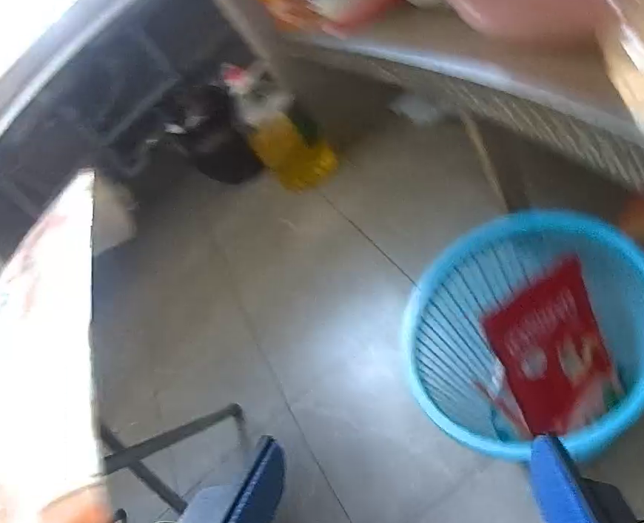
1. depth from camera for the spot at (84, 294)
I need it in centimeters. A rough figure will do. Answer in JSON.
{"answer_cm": 29}
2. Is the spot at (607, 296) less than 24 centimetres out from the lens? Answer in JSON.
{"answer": false}
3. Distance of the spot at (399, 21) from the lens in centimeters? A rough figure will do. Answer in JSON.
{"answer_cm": 62}
